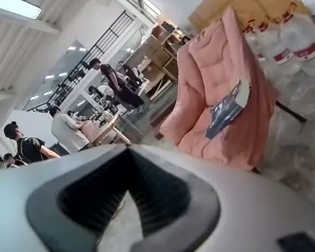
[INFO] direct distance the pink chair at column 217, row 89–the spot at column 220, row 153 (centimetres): 48.1
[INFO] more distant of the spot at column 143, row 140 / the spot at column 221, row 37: spot at column 143, row 140
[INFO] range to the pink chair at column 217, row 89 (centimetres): 98.6
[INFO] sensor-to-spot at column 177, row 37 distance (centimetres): 255.6
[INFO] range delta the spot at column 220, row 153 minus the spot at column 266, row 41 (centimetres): -34.3
